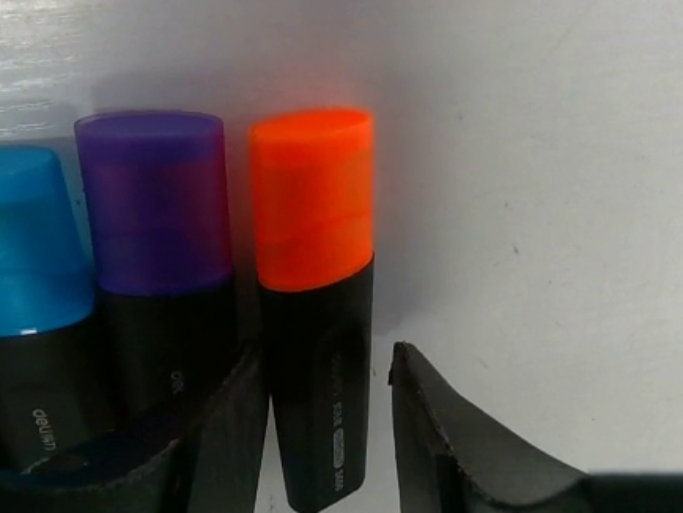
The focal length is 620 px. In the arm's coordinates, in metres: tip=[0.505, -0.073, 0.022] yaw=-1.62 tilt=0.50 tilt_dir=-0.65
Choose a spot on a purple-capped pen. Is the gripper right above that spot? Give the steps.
Purple-capped pen: at (153, 166)
Spot straight below the gripper: (330, 354)
Offset right in the picture ≈ -0.034 m
Offset up in the picture ≈ 0.052 m
Picture right, in the arm's axes = (cos(yaw), sin(yaw)) = (cos(-1.62), sin(-1.62)) = (-0.049, -0.999)
Picture up, in the arm's axes = (-sin(yaw), cos(yaw)) = (0.999, -0.049)
Move = offset right * picture right + offset up * picture up = -0.034 * (-0.049, -0.999) + 0.052 * (0.999, -0.049) = (0.054, 0.031) m
Target = tip + move = (0.505, -0.073) + (0.054, 0.031) = (0.559, -0.042) m
Distance to move = sqrt(0.054^2 + 0.031^2) = 0.062 m
Lined up (within 0.02 m)? 0.062 >= 0.02, so no
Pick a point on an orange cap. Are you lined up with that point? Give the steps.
Orange cap: at (310, 158)
Spot straight below the gripper: (330, 354)
Offset right in the picture ≈ -0.006 m
Offset up in the picture ≈ 0.052 m
Picture right, in the arm's axes = (cos(yaw), sin(yaw)) = (cos(-1.62), sin(-1.62)) = (-0.049, -0.999)
Picture up, in the arm's axes = (-sin(yaw), cos(yaw)) = (0.999, -0.049)
Move = offset right * picture right + offset up * picture up = -0.006 * (-0.049, -0.999) + 0.052 * (0.999, -0.049) = (0.052, 0.003) m
Target = tip + move = (0.505, -0.073) + (0.052, 0.003) = (0.557, -0.070) m
Distance to move = sqrt(0.052^2 + 0.003^2) = 0.052 m
Lined up (within 0.02 m)? 0.052 >= 0.02, so no
